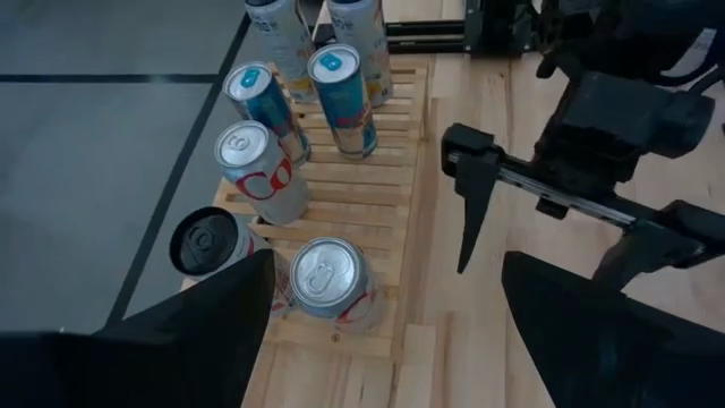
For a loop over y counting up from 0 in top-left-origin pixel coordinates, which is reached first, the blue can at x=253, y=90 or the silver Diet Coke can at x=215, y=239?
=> the blue can
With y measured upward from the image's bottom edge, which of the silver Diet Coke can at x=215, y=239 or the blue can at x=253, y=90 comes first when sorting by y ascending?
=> the silver Diet Coke can
